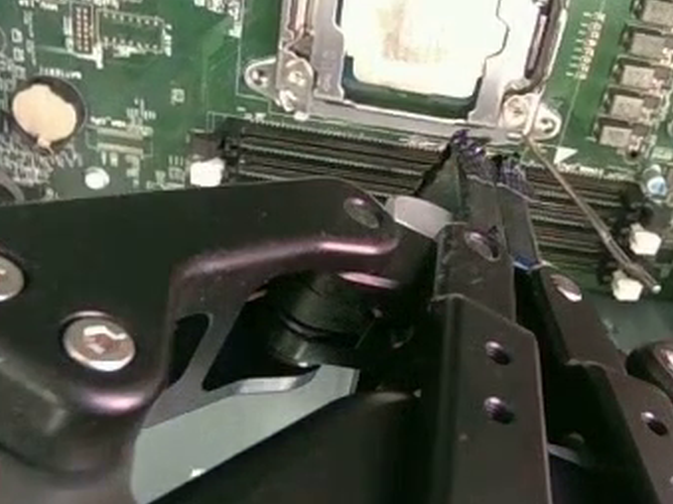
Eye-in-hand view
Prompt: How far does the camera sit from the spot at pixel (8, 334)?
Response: 6.9cm.

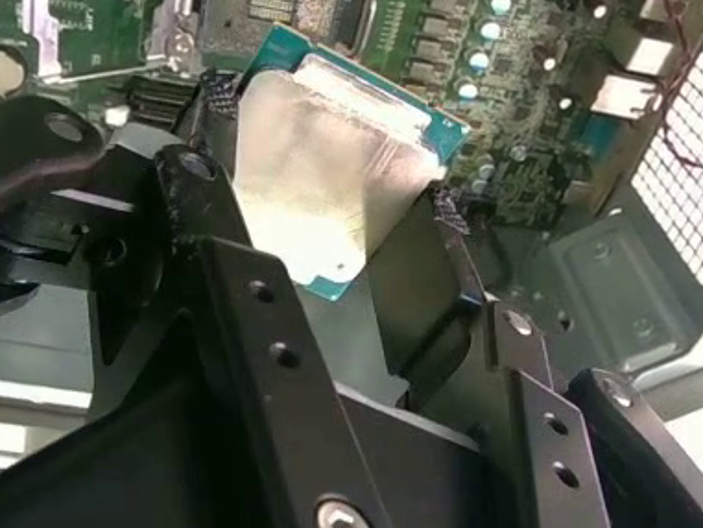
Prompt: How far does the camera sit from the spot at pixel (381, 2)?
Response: 30.4cm.

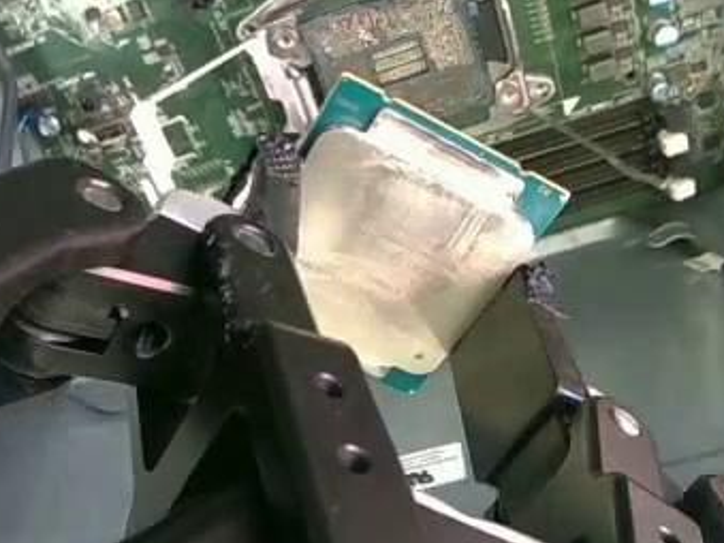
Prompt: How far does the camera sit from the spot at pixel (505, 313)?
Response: 14.8cm.

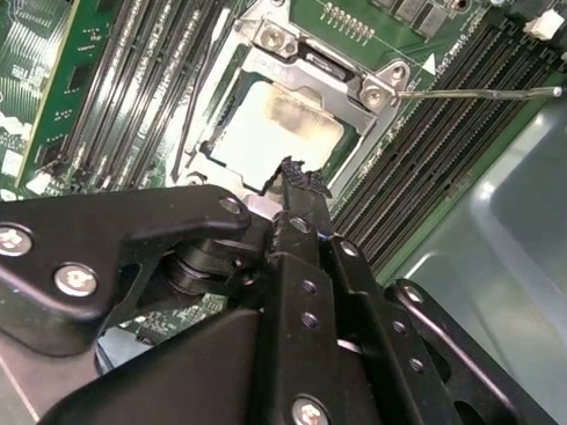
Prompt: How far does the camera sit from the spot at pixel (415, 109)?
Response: 19.5cm.

